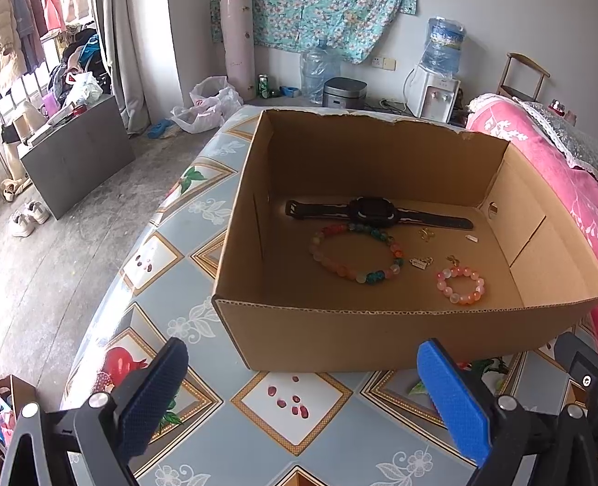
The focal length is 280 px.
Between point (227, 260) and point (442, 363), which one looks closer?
point (442, 363)

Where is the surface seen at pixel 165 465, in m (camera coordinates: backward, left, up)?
(-0.145, 0.102, -0.165)

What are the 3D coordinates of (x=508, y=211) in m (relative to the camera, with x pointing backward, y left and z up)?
(-0.275, -0.254, 0.044)

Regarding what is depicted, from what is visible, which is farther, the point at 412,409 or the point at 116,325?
the point at 116,325

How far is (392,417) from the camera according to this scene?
0.18 meters

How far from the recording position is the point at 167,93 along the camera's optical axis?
4.568ft

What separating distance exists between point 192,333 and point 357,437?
16.0 centimetres

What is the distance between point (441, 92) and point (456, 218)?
1.67m

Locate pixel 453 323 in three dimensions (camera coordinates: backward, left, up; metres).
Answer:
(-0.128, -0.081, -0.041)

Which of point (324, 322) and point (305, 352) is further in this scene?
point (305, 352)

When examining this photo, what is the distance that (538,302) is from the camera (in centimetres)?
21.4

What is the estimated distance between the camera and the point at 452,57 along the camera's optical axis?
130.2cm

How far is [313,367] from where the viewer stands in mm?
189

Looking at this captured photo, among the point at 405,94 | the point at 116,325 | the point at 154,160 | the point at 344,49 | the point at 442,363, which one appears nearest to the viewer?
the point at 442,363

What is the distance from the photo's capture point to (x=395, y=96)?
1780 millimetres

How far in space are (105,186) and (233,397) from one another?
1.40 metres

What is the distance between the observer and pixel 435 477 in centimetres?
13.9

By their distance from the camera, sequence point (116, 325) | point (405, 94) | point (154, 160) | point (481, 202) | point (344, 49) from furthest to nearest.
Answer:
point (405, 94)
point (344, 49)
point (154, 160)
point (481, 202)
point (116, 325)

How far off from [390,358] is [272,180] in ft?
0.75

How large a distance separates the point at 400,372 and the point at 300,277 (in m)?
0.12

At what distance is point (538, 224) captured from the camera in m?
0.22

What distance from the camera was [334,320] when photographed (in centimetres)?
12.6

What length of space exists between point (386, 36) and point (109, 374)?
2115 mm
